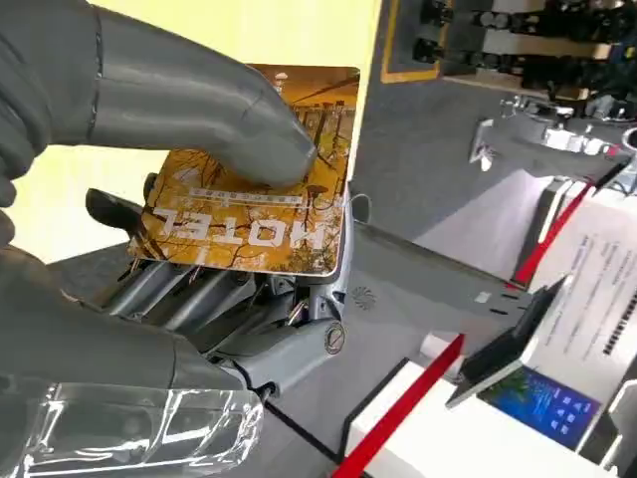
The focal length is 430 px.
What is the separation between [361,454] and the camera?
3.310ft

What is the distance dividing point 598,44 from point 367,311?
4.496 ft

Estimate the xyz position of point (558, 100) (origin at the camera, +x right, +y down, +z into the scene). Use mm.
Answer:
(1021, -592, 1848)

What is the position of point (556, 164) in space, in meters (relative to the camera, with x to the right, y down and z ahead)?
(1.635, -0.510, 2.986)

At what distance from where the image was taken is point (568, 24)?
5.644 ft

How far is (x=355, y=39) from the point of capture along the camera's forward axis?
55.0 centimetres

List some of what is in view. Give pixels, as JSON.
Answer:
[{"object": "card", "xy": [256, 213]}]

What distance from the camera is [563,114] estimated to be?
6.304 ft

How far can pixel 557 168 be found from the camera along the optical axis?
3001mm

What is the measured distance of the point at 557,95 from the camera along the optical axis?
183.9 centimetres

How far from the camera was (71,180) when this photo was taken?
0.320 meters

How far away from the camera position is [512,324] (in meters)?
1.210
